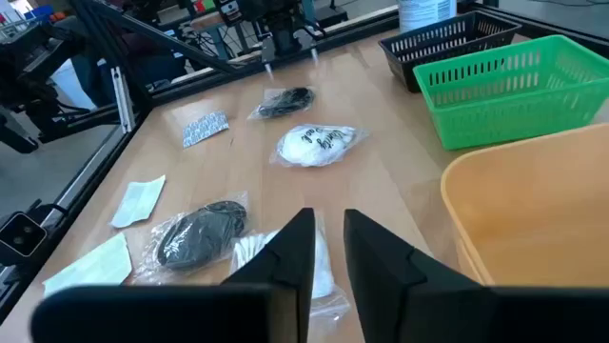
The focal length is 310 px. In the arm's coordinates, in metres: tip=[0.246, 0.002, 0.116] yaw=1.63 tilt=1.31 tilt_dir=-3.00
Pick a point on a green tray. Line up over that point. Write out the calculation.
Green tray: pixel (544, 95)
Where the gripper would land: below the picture
Gap right in the picture ≈ 0.183 m
Gap up in the picture ≈ 0.175 m
Picture right, in the arm's axes = (cos(yaw), sin(yaw)) = (cos(1.63), sin(1.63)) = (-0.059, 0.998)
Picture up, in the arm's axes = (-sin(yaw), cos(yaw)) = (-0.998, -0.059)
Move = gap right * picture right + gap up * picture up = 0.183 * (-0.059, 0.998) + 0.175 * (-0.998, -0.059) = (-0.185, 0.172) m
Target = tip + move = (0.246, 0.002) + (-0.185, 0.172) = (0.061, 0.174) m
Distance to move = sqrt((-0.185)^2 + 0.172^2) = 0.253 m
Already lined up (within 0.02 m)? 0.253 >= 0.02, so no
